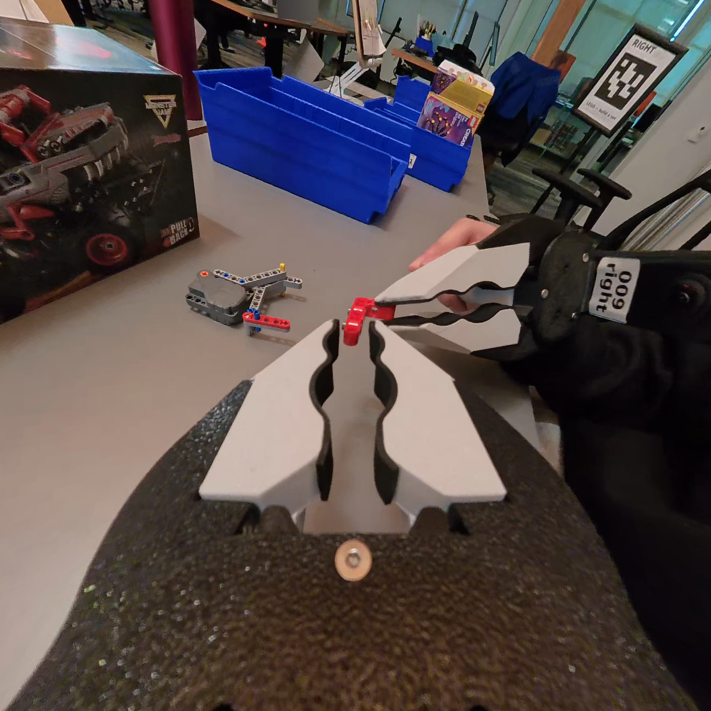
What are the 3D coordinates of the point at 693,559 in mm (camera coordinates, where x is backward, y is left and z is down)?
(-201, -227, 137)

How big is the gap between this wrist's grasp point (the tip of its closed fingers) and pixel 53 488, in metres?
0.19

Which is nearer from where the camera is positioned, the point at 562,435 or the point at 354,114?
the point at 562,435

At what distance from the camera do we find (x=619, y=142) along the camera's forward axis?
4.08 metres

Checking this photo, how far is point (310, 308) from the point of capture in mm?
315

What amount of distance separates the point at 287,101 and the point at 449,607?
723 millimetres

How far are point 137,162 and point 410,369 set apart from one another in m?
0.29

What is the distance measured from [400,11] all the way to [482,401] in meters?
7.60

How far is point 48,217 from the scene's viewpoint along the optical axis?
20.7cm

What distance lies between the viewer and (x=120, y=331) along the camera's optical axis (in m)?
0.24

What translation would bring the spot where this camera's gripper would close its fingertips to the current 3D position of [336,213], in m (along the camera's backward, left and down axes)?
(-0.315, 0.031, -0.208)

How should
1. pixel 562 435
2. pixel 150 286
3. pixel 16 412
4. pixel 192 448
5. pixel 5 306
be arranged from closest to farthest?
1. pixel 192 448
2. pixel 16 412
3. pixel 5 306
4. pixel 150 286
5. pixel 562 435

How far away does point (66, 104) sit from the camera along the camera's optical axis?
0.612ft

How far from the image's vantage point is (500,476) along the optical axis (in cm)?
6.8

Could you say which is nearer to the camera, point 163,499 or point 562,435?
point 163,499

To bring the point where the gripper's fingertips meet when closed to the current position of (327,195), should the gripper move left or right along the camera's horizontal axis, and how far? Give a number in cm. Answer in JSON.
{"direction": "left", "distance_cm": 4.3}

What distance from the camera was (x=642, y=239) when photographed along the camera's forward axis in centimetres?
309.2

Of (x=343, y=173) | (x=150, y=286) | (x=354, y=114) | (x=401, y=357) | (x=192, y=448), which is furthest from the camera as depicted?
(x=354, y=114)

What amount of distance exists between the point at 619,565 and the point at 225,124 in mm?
649

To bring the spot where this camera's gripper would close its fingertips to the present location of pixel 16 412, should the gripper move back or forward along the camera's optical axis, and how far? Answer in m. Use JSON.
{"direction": "forward", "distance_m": 0.031}

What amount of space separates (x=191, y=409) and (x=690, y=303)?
0.995 ft

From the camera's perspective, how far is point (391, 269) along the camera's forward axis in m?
0.41

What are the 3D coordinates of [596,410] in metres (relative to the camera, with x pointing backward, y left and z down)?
(-0.315, -0.254, 0.059)

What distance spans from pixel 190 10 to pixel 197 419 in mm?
649

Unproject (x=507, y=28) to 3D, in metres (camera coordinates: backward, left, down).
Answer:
(-4.510, -2.304, -4.946)

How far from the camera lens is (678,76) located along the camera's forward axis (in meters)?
3.47

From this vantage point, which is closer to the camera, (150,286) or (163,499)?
(163,499)
